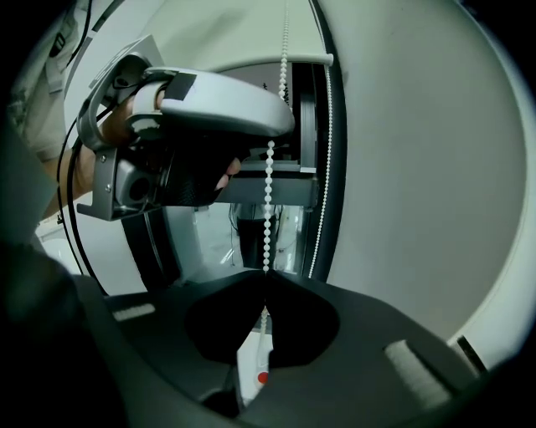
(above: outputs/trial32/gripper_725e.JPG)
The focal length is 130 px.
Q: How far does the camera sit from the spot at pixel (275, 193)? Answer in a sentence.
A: Relative to the camera, the spot at pixel (275, 193) sits at a depth of 11.1 inches.
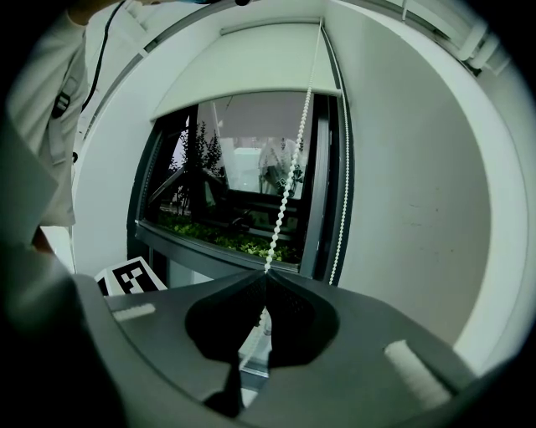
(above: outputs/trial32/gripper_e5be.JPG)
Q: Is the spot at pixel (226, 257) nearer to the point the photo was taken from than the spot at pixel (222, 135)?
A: Yes.
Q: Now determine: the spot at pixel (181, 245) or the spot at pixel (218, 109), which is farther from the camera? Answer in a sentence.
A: Of the pair the spot at pixel (181, 245) and the spot at pixel (218, 109), the one farther out is the spot at pixel (218, 109).
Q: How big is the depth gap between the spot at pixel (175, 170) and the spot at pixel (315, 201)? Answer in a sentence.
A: Along the optical axis, the spot at pixel (175, 170) is offset behind the spot at pixel (315, 201) by 11.0 inches.
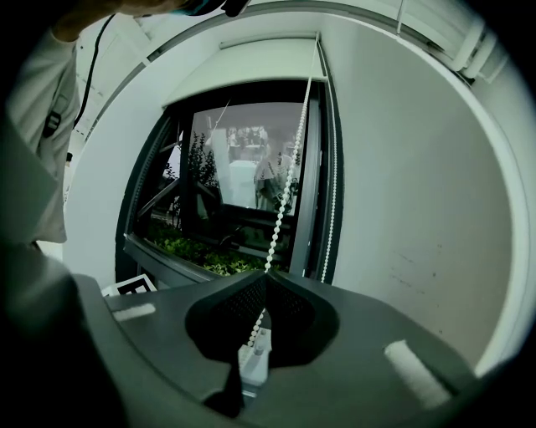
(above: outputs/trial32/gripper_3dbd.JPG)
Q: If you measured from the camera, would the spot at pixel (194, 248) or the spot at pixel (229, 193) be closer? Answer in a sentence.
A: Comparing the spot at pixel (194, 248) with the spot at pixel (229, 193), the nearer to the camera is the spot at pixel (229, 193).
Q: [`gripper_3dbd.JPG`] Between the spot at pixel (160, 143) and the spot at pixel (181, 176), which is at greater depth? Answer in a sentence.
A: Of the spot at pixel (160, 143) and the spot at pixel (181, 176), the camera is farther from the spot at pixel (181, 176).
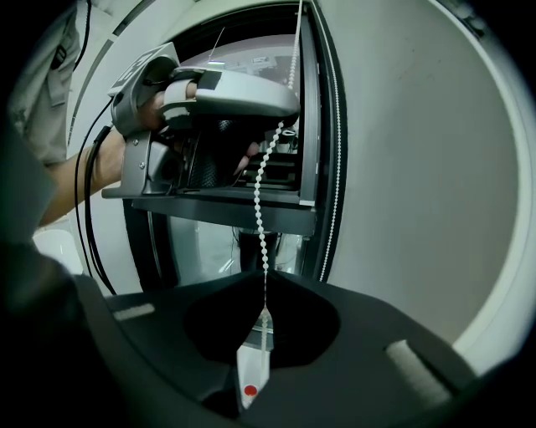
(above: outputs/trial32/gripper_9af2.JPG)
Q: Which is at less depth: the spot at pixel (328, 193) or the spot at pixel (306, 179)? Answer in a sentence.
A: When the spot at pixel (328, 193) and the spot at pixel (306, 179) are compared by distance to the camera, the closer is the spot at pixel (328, 193).
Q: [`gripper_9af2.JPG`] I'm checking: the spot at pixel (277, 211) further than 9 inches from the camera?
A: Yes.
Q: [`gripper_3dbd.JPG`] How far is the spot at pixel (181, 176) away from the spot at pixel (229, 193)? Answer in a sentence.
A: The vector from the spot at pixel (181, 176) to the spot at pixel (229, 193) has a length of 11.7 inches.
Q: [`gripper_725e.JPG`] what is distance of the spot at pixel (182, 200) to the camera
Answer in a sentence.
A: The spot at pixel (182, 200) appears at a camera distance of 4.4 inches.
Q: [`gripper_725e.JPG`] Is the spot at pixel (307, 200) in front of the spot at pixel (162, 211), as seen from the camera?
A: Yes.
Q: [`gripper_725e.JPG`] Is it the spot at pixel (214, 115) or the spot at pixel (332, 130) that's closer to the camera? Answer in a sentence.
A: When the spot at pixel (214, 115) and the spot at pixel (332, 130) are compared by distance to the camera, the closer is the spot at pixel (214, 115).
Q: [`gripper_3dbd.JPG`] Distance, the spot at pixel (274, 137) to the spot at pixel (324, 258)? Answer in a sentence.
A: A straight line from the spot at pixel (274, 137) to the spot at pixel (324, 258) would be 20.7 inches long.
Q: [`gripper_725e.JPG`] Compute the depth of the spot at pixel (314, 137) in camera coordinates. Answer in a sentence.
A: The distance between the lens and the spot at pixel (314, 137) is 9.0 inches.
